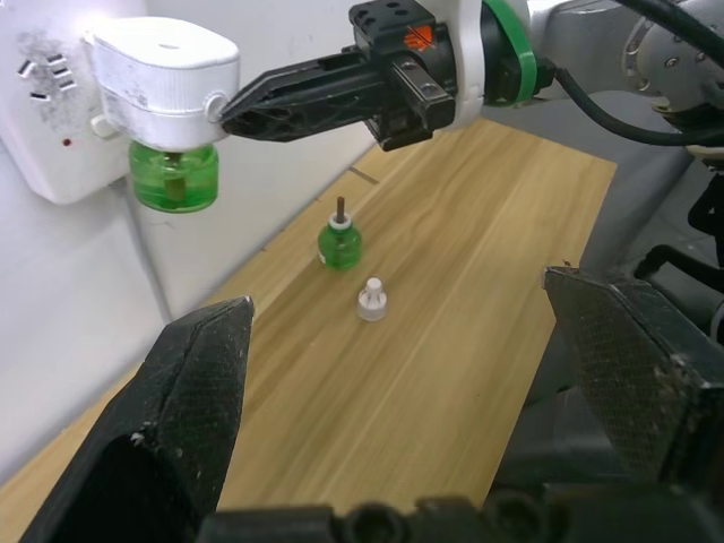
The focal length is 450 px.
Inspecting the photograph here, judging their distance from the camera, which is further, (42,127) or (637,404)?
(42,127)

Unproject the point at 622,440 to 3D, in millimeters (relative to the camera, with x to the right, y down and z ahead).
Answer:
(44, 29, 75)

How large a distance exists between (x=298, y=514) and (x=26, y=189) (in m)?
0.245

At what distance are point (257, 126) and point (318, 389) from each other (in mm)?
212

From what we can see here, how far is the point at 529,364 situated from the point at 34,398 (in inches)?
14.59

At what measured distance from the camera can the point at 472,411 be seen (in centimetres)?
33.8

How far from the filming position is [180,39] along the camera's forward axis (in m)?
0.187

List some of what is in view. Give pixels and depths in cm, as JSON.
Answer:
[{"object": "small white cap", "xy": [372, 299], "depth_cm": 38.7}]

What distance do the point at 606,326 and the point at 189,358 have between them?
0.237 ft

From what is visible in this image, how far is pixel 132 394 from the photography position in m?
0.066

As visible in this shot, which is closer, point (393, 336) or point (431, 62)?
point (431, 62)

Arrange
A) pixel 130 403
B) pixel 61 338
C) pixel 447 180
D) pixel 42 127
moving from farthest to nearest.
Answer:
pixel 447 180 > pixel 61 338 > pixel 42 127 > pixel 130 403

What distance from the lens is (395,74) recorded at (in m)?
0.200

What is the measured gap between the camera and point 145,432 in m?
0.061

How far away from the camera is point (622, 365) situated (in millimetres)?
75

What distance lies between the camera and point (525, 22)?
21.3 centimetres

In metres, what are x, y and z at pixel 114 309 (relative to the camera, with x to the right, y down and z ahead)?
(-0.186, 0.029, 0.337)

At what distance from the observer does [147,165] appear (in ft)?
0.659
